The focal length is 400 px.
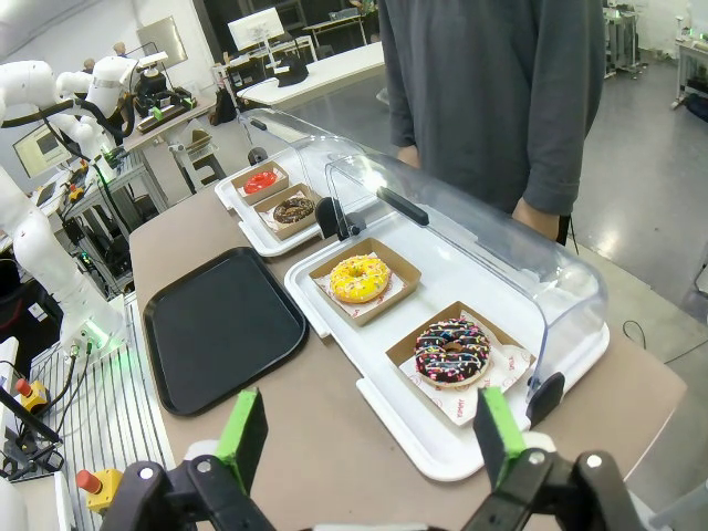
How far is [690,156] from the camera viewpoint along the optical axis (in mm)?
1949

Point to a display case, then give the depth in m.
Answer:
(354, 349), 0.536 m

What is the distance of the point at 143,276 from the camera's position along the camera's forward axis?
0.836 metres

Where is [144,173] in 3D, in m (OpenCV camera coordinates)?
(-1.265, -0.606, 2.130)

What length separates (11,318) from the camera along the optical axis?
1.353 m

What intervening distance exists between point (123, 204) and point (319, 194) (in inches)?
83.34

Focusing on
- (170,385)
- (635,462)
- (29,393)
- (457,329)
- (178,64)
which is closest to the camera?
(635,462)

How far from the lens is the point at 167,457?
2.063ft

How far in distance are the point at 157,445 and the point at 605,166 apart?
261.0 centimetres

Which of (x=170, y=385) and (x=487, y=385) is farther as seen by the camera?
(x=170, y=385)

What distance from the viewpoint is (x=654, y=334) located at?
1.224 metres

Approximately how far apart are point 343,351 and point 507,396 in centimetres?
21.9

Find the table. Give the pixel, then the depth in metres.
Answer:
(322,410), 0.487 metres

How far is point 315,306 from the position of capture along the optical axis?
61.2 cm

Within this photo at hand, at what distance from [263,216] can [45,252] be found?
1.684 ft

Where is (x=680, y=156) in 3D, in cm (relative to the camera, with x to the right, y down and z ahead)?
(220.7, -79.4, 197.5)

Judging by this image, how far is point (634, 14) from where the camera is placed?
2.811m

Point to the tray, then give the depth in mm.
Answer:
(222, 325), 649 mm

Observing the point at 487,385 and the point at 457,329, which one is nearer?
the point at 487,385

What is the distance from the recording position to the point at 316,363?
54.6 cm
